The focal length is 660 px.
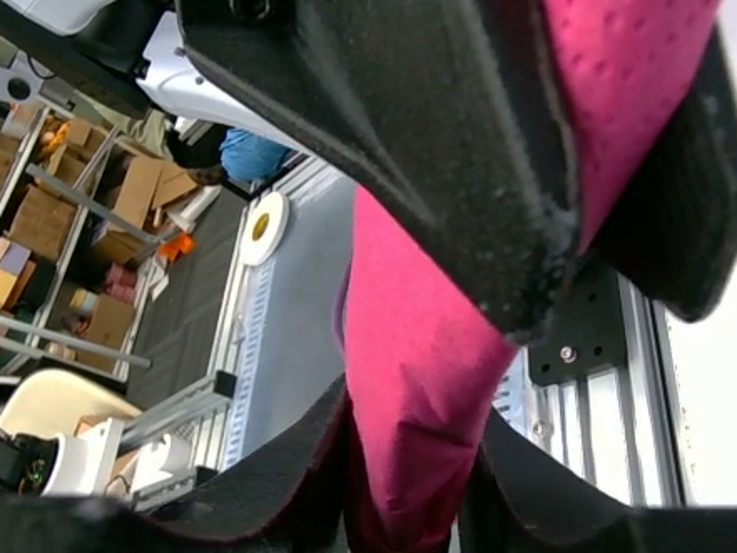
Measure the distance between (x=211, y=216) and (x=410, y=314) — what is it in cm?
367.9

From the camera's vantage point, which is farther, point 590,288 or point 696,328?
point 590,288

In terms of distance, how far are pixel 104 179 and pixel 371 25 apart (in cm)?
419.6

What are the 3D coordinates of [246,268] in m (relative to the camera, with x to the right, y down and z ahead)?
(-0.165, -0.010, 0.908)

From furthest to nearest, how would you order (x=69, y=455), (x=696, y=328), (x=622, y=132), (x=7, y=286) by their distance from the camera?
(x=7, y=286), (x=69, y=455), (x=696, y=328), (x=622, y=132)

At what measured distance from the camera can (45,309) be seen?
11.469 ft

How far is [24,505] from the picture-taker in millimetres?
35

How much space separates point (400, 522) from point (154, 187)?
4084 millimetres

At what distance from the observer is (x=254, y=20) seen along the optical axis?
0.100 m

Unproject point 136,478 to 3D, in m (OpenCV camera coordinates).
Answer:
(-0.292, 0.256, 0.832)

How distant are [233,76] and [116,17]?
0.382 m

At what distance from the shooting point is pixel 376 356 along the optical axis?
7.6 centimetres

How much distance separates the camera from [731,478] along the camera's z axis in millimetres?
320

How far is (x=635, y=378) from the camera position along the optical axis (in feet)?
1.272

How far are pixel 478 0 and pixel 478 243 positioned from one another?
0.054 ft

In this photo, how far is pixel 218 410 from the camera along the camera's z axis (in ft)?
2.571

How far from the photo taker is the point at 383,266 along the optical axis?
6.9 centimetres

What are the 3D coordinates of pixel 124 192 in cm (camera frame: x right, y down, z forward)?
(-137.5, -46.8, 382.3)

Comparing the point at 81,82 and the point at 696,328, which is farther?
the point at 81,82

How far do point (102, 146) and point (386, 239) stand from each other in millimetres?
4200

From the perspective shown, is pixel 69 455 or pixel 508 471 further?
pixel 69 455

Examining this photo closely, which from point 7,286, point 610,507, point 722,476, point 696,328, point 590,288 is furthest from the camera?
point 7,286

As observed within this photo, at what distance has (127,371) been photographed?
3546 mm
